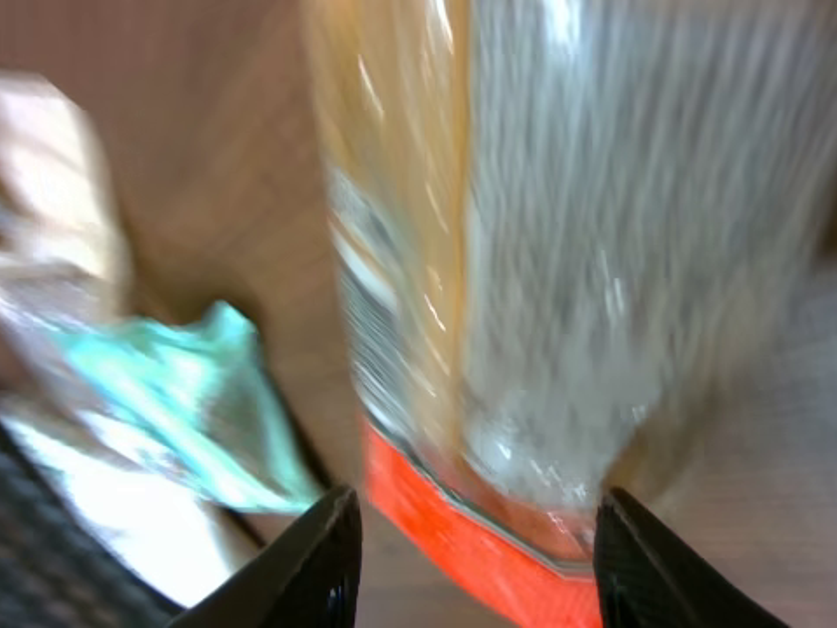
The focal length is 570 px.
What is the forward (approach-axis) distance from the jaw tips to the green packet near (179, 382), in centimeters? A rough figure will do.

approx. 9cm

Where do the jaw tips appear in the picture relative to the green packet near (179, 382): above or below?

below

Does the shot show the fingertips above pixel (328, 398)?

no

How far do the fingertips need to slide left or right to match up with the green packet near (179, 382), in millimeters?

left by 102mm

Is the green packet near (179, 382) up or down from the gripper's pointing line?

down

